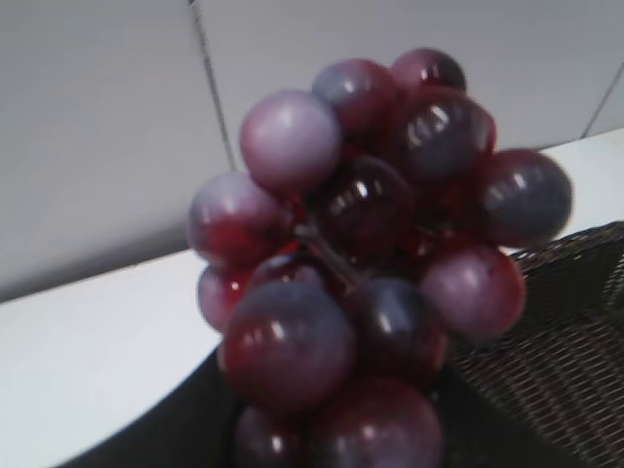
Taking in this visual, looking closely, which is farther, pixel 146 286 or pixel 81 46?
pixel 146 286

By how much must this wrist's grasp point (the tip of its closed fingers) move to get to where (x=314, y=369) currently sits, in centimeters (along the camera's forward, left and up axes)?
(-4.5, 0.2, 0.9)

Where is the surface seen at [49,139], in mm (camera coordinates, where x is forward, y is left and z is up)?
(377, 208, 63)

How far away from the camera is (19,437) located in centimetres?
40.6

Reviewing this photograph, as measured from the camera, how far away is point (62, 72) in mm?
336

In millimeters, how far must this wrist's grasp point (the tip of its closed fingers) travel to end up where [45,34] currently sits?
302

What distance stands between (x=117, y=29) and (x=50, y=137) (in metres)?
0.110

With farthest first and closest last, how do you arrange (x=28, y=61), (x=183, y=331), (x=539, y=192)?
(x=183, y=331)
(x=28, y=61)
(x=539, y=192)

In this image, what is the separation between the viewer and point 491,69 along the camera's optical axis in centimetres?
45.0

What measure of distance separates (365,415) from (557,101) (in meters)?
0.523

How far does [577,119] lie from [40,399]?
616 mm

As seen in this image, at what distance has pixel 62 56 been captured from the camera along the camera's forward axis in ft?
1.072

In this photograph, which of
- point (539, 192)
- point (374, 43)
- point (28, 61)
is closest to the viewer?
point (539, 192)

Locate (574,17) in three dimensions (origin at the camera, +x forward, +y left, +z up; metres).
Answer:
(0.427, -0.230, 0.180)

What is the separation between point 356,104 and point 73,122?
1.106ft

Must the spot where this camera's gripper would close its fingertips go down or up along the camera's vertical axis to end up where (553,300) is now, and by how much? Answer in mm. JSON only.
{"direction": "down", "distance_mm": 36}

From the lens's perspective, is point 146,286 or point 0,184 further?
point 146,286

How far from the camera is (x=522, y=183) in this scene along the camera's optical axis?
9.3 centimetres

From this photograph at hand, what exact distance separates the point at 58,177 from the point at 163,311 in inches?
6.13

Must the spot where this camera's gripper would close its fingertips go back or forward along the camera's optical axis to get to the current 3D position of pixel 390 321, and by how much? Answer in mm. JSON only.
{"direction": "back", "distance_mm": 32}

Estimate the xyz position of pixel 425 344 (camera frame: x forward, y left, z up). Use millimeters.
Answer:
(89, -21, -23)

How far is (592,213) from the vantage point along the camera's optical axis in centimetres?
50.3

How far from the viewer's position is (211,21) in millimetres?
339

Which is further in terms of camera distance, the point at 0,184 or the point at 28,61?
the point at 0,184

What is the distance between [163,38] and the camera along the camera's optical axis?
1.111ft

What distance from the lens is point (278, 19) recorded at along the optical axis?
0.351 m

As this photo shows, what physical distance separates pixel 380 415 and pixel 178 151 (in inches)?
15.20
